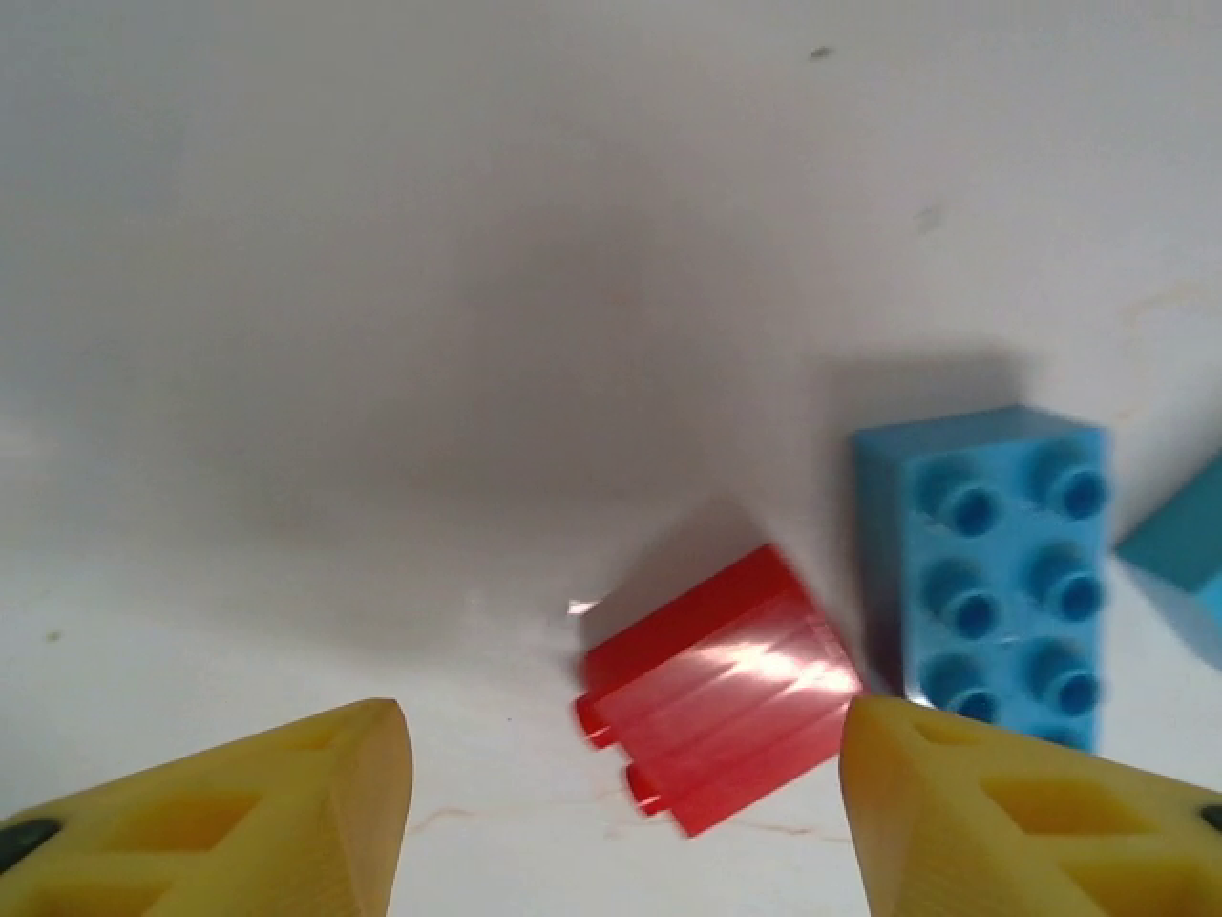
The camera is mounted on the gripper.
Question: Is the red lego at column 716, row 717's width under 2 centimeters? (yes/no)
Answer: No.

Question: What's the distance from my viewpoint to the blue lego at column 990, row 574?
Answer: 11.1 centimeters.

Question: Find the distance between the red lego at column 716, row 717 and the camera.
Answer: 11.9 centimeters.

